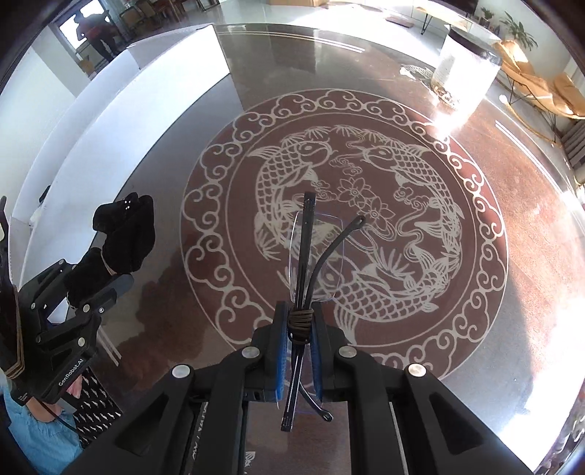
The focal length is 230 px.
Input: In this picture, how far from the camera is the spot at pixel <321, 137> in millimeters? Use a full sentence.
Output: The spot at pixel <321, 137> sits 232 millimeters from the camera.
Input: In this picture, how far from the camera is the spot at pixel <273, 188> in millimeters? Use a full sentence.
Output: The spot at pixel <273, 188> sits 221 millimeters from the camera.
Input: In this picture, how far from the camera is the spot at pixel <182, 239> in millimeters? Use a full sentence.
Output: The spot at pixel <182, 239> sits 220 millimeters from the camera.
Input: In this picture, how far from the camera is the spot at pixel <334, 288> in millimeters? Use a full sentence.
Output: The spot at pixel <334, 288> sits 199 millimeters from the camera.
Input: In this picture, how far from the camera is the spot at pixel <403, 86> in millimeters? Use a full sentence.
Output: The spot at pixel <403, 86> sits 258 millimeters from the camera.
